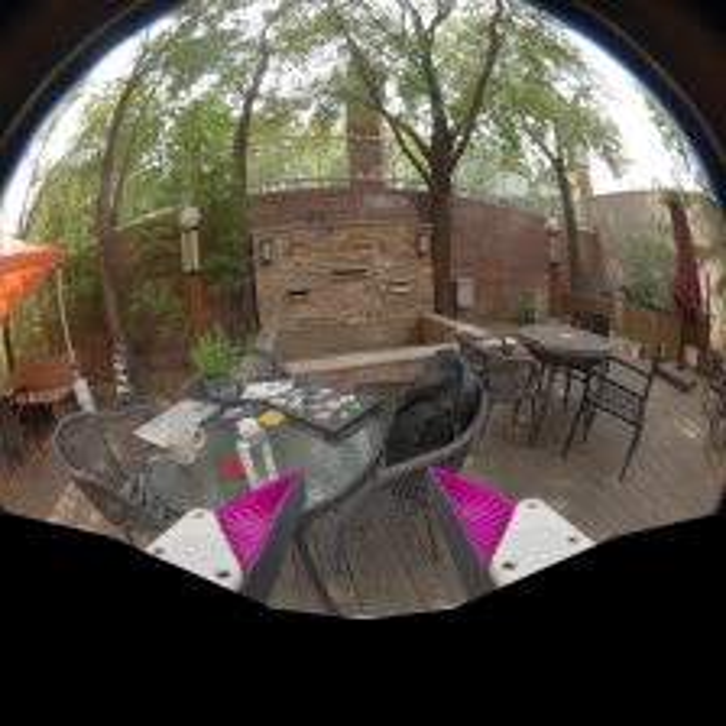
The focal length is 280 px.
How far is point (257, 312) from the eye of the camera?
3.584m

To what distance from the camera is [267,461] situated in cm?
53.8

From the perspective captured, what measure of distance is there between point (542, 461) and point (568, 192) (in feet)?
18.160

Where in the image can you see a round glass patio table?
(202, 461)

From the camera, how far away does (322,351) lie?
3920 millimetres

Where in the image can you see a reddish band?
(234, 468)

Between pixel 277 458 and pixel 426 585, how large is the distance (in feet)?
2.744

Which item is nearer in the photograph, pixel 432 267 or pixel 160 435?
pixel 160 435

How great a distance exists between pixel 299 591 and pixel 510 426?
6.266ft

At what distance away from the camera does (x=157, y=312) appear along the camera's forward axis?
2.387 m

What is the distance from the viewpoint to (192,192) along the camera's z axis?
8.146ft

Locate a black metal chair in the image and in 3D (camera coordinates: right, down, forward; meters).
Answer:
(393, 497), at (0.095, 0.446, 0.851)

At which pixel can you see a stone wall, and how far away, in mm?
(341, 273), 3733 mm

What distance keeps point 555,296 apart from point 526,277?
3.901ft

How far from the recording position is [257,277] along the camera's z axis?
11.309 ft

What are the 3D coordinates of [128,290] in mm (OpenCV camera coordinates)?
(-3298, -994, 2768)

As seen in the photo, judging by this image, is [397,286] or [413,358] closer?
[413,358]

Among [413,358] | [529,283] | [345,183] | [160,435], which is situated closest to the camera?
[160,435]

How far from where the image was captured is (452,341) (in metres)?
3.307

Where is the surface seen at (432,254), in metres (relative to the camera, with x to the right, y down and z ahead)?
(1.021, -1.610, 3.971)

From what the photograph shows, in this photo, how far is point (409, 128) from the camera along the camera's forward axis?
3135 millimetres
